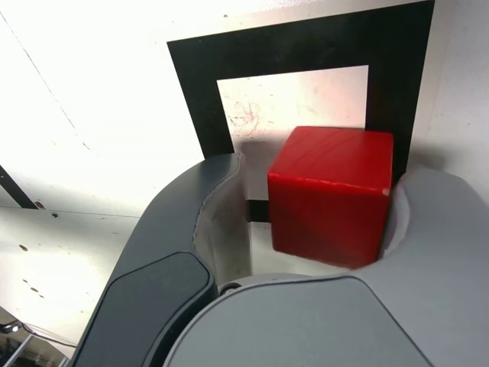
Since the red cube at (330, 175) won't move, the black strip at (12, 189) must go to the right in the image to meet it.
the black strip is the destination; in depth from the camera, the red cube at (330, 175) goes farther
